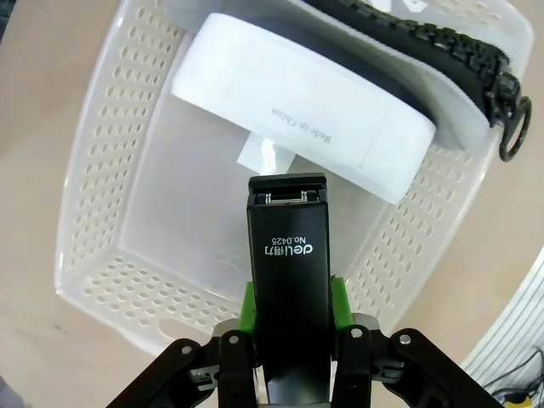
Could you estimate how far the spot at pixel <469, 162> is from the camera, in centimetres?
14.4 cm
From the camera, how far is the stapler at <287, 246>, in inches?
4.2 in
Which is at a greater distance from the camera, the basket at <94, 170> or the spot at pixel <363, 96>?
the basket at <94, 170>
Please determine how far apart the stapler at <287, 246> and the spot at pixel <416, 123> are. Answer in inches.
3.7 in
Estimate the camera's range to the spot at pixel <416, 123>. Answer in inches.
5.5 in
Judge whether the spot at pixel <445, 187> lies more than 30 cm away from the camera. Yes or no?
no
